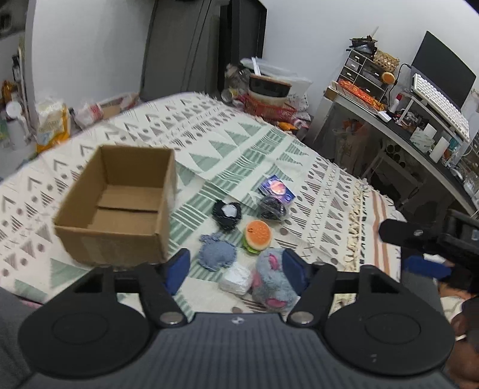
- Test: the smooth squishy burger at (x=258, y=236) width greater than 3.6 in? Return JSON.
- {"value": false}
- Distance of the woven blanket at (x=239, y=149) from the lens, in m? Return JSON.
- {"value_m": 0.582}
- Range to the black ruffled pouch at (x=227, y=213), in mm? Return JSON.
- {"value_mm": 395}
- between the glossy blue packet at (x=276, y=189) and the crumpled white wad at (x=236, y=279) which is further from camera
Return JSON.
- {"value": "glossy blue packet"}
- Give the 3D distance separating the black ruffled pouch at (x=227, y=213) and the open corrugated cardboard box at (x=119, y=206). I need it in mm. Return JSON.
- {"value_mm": 199}
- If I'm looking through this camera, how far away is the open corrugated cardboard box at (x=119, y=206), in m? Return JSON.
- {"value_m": 0.366}
